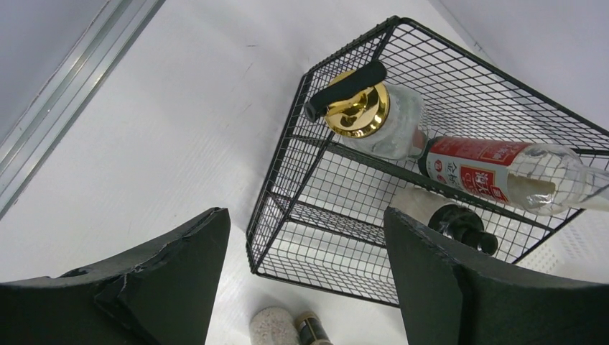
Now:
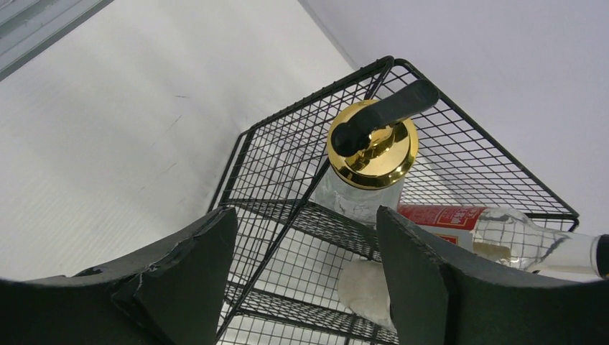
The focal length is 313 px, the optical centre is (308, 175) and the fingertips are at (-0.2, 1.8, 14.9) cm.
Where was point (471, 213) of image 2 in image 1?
[513, 150]
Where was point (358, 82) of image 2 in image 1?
[371, 40]
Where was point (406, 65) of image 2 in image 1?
[411, 23]
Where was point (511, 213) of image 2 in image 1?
[556, 150]
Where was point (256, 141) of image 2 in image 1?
[315, 82]
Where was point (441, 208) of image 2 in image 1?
[488, 143]
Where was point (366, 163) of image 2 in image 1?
[354, 120]
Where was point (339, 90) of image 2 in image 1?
[359, 45]
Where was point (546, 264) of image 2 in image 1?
[591, 202]
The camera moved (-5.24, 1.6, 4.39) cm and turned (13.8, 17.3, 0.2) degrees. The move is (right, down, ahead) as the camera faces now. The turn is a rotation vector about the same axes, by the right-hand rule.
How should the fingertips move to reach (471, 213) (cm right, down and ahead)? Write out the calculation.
Same point in image 1: (513, 150)
Lens distortion: small
Without the rotation = (513, 150) rotated by (-13.8, -17.3, -0.2) degrees = (398, 224)
Disparity in x = 398 − 471 = -73 px
Pixels from centre = 398 − 308 = 90 px
Depth = (focal length × move right − pixels from centre × move ahead) / disparity = (313 × (-5.24) − 90 × 4.39) / (-73) = (-1640.12 − 395.1) / (-73) = -2035.22 / (-73) = 27.9 cm
Right of the camera ≈ 14.7 cm
Down from the camera ≈ 3.4 cm
Offset = (right, down, depth) − fingertips = (14.7, 3.4, 27.9) − (-0.2, 1.8, 14.9) = (14.9, 1.6, 13.0) cm
Between the fingers? no
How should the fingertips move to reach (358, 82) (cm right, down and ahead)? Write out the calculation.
Same point in image 1: (371, 40)
Lens distortion: small
Without the rotation = (371, 40) rotated by (-13.8, -17.3, -0.2) degrees = (274, 124)
Disparity in x = 274 − 358 = -84 px
Pixels from centre = 274 − 308 = -34 px
Depth = (focal length × move right − pixels from centre × move ahead) / disparity = (313 × (-5.24) − (-34) × 4.39) / (-84) = (-1640.12 − (-149.26)) / (-84) = -1490.86 / (-84) = 17.7 cm
Right of the camera = (x − centre x) × depth / focal length = (358 − 308) × 17.7 / 313 = 2.8 cm
Down from the camera = (y − centre y) × depth / focal length = (82 − 175) × 17.7 / 313 = -5.3 cm
Offset = (right, down, depth) − fingertips = (2.8, -5.3, 17.7) − (-0.2, 1.8, 14.9) = (3.0, -7.1, 2.8) cm
Between the fingers? no
